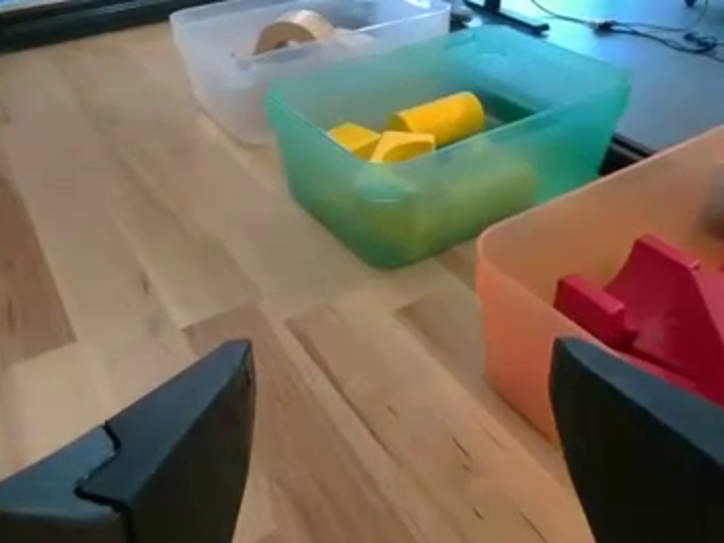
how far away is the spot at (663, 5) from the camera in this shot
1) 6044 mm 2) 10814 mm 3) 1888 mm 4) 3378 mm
4

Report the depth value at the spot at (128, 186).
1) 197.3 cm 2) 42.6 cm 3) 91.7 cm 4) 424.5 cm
2

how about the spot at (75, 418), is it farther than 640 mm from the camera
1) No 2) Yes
1

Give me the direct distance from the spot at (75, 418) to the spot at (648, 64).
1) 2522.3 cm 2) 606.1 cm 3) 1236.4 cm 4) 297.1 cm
4

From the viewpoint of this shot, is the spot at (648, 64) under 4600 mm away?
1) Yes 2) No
1

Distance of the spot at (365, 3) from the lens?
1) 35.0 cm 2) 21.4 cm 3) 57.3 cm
3

